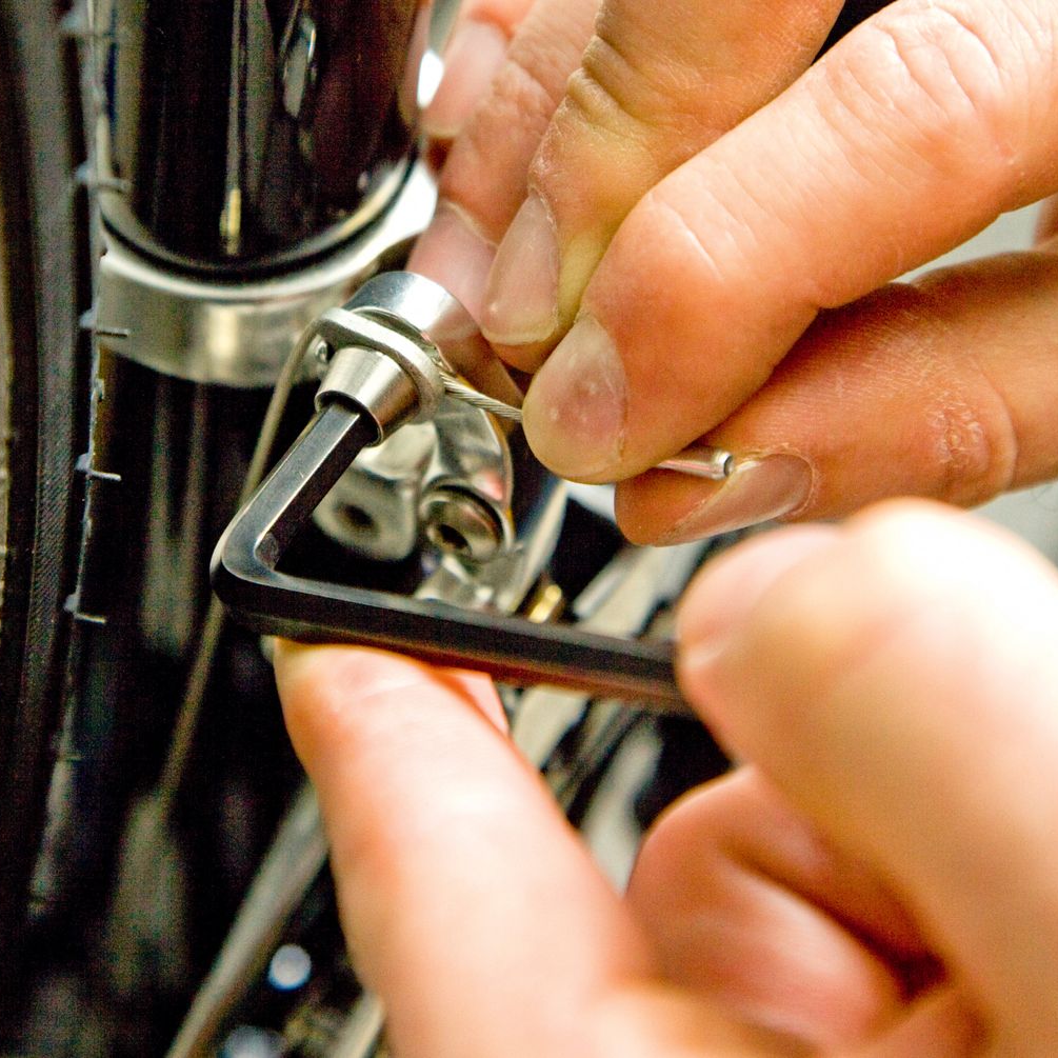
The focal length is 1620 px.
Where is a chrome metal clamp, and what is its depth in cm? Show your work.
Position in the image: (244, 304)
Endpoints: (102, 345), (431, 216)
Apparent size = √((431 - 102)² + (345 - 216)²) = 353 px
Physical size ≈ 3.7 cm
Distance = focal length · physical size / apparent size = 1620 · 3.7 / 353 = 17.0 cm
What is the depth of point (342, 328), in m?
0.161
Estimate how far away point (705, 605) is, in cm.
11.5
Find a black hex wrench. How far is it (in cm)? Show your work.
Position in the image: (406, 614)
Endpoints: (237, 516), (690, 711)
Apparent size = √((690 - 237)² + (711 - 516)²) = 493 px
Physical size ≈ 4.2 cm
Distance = focal length · physical size / apparent size = 1620 · 4.2 / 493 = 13.8 cm
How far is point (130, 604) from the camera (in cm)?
18.3
